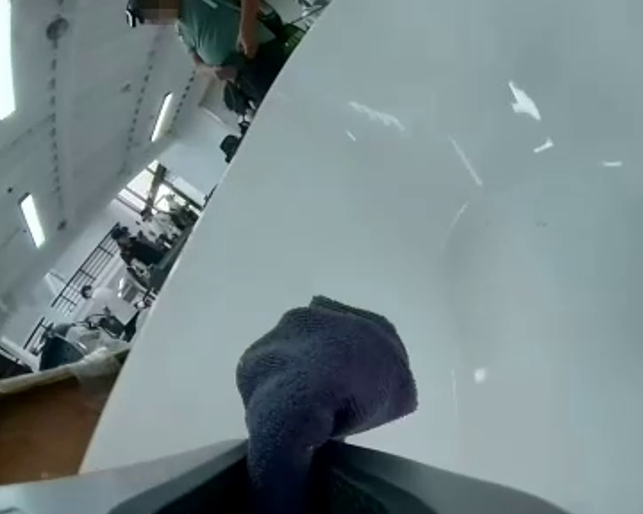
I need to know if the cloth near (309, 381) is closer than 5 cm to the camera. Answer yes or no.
no
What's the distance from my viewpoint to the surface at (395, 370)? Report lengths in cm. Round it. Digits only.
9
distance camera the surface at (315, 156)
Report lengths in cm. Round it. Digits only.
52
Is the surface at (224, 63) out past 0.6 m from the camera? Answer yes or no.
yes
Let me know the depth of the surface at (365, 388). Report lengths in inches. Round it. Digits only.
3
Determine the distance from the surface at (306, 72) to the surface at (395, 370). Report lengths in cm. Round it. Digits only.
73
